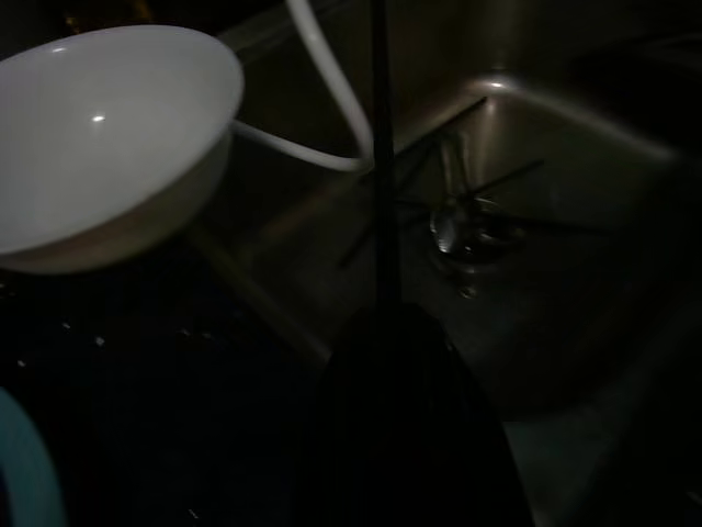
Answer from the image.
Estimate the true distance between the spot at x=70, y=268 and the spot at x=72, y=67. Answer in centimetres.
13.5 cm
Which object has the greater depth, the spot at x=510, y=272 or the spot at x=53, y=133?
the spot at x=510, y=272
how far away is the spot at x=124, y=52 from the camera in this shot
Answer in centimetres.
23.4 cm
Find the depth of the spot at x=631, y=198. Answer in centimetres.
49.8 cm
Give the depth of the spot at x=70, y=268 relative to the camera. Answer in centimetres.
16.4 cm
Give me the range from the camera to the spot at x=72, y=67. Answer in centimetres.
23.7 cm
i need the depth for the spot at x=86, y=81
Answer in centimetres.
23.9 cm
